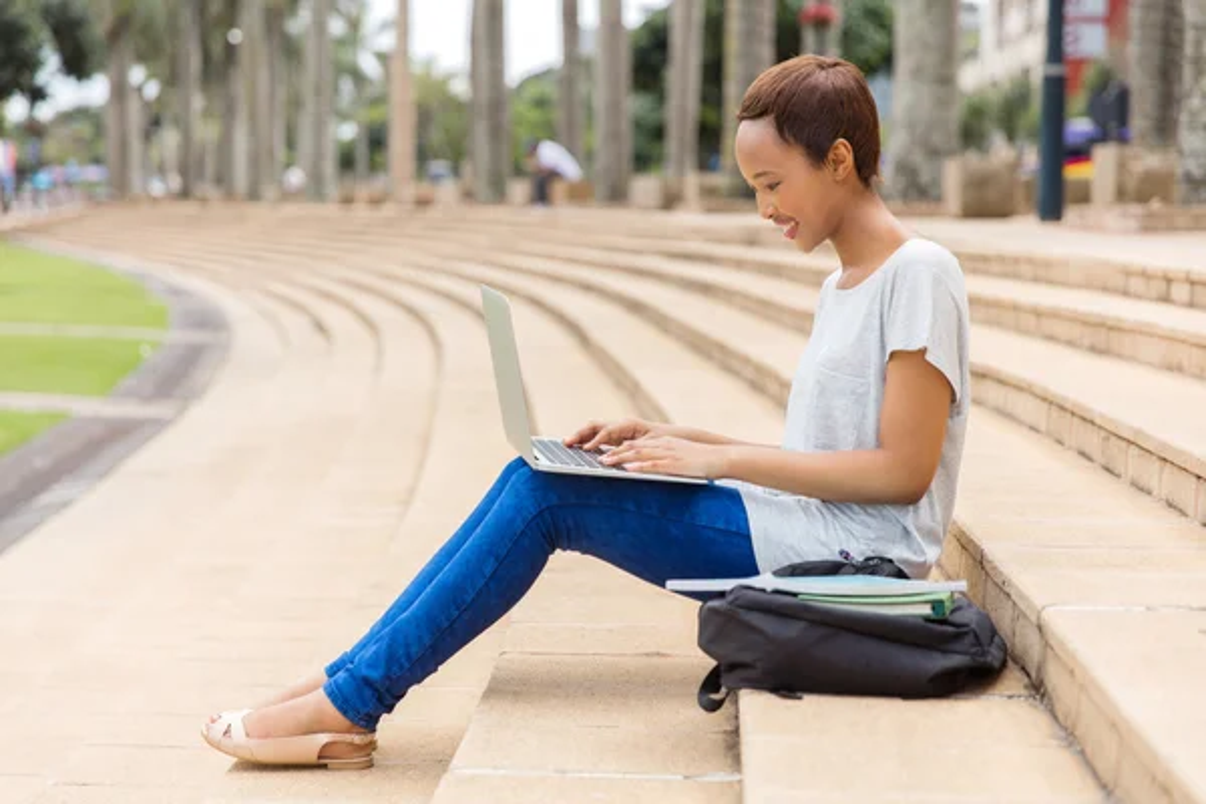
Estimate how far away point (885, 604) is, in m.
2.93
